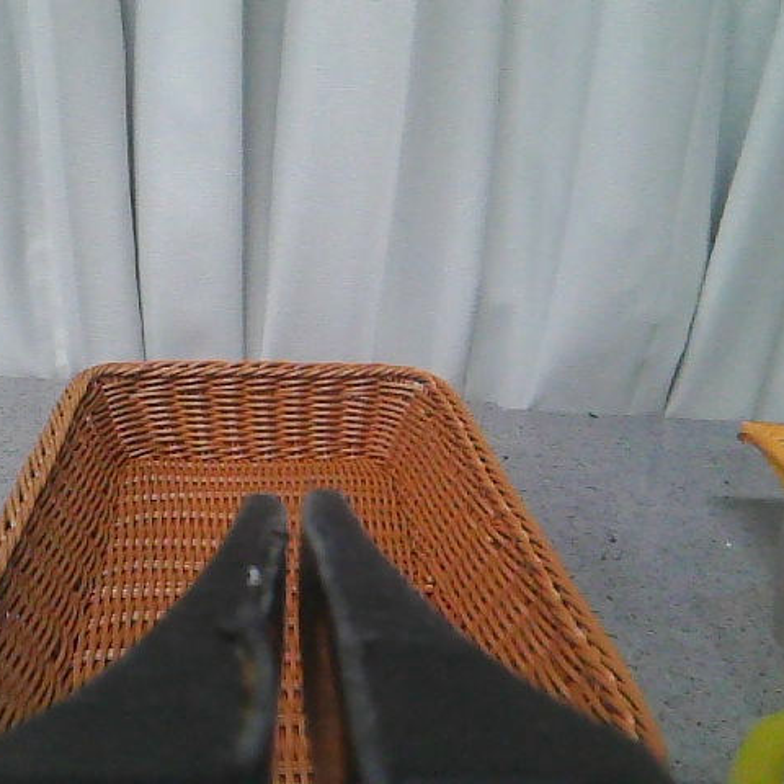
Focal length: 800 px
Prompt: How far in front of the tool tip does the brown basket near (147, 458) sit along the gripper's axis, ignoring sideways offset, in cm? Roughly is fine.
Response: 37 cm.

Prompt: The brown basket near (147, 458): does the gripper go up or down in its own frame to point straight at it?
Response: Down.

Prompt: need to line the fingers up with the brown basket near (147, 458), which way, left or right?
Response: Left.

